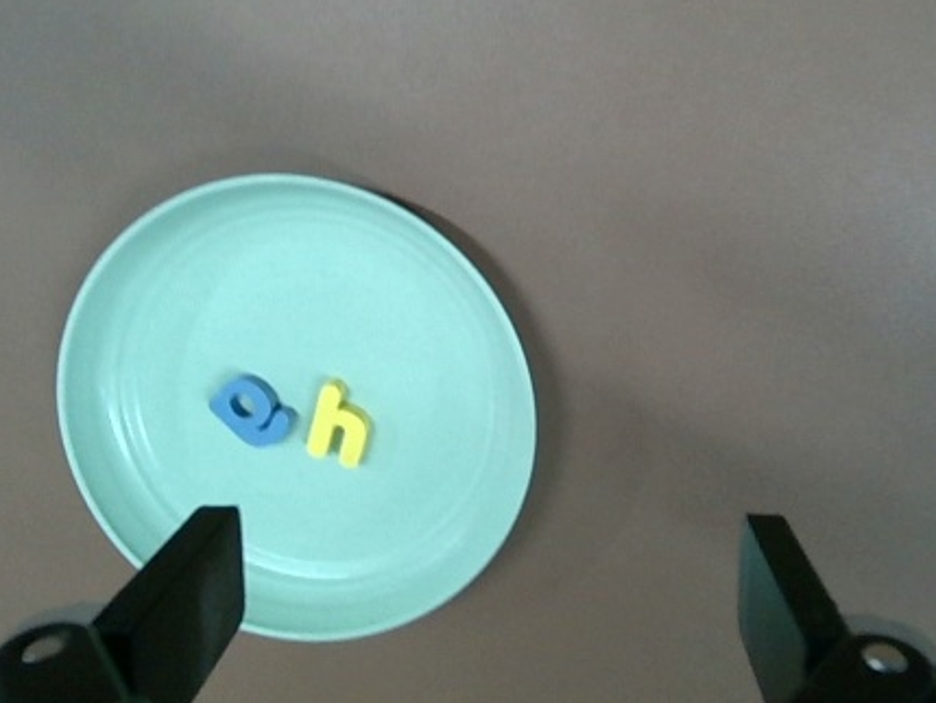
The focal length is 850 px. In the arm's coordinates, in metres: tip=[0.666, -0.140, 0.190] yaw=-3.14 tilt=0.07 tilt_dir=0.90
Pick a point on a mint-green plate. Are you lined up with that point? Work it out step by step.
Mint-green plate: pixel (293, 280)
Going straight down, the gripper lands at: (543, 314)
Offset right in the picture ≈ -0.105 m
Offset up in the picture ≈ 0.017 m
Picture right, in the arm's axes = (cos(yaw), sin(yaw)) = (cos(-3.14), sin(-3.14)) = (-1.000, -0.002)
Picture up, in the arm's axes = (-sin(yaw), cos(yaw)) = (0.002, -1.000)
Move = offset right × picture right + offset up × picture up = -0.105 × (-1.000, -0.002) + 0.017 × (0.002, -1.000) = (0.105, -0.017) m
New position = tip + move = (0.666, -0.140) + (0.105, -0.017) = (0.771, -0.157) m
Distance to move = √(0.105² + (-0.017)²) = 0.106 m
Lined up (within 0.02 m)? 0.106 ≥ 0.02, so no
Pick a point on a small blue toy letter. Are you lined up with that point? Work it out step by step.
Small blue toy letter: pixel (245, 404)
Going straight down, the gripper lands at: (543, 314)
Offset right in the picture ≈ -0.130 m
Offset up in the picture ≈ -0.039 m
Picture right, in the arm's axes = (cos(yaw), sin(yaw)) = (cos(-3.14), sin(-3.14)) = (-1.000, -0.002)
Picture up, in the arm's axes = (-sin(yaw), cos(yaw)) = (0.002, -1.000)
Move = offset right × picture right + offset up × picture up = -0.130 × (-1.000, -0.002) + (-0.039) × (0.002, -1.000) = (0.130, 0.039) m
New position = tip + move = (0.666, -0.140) + (0.130, 0.039) = (0.796, -0.101) m
Distance to move = √(0.130² + 0.039²) = 0.136 m
Lined up (within 0.02 m)? 0.136 ≥ 0.02, so no
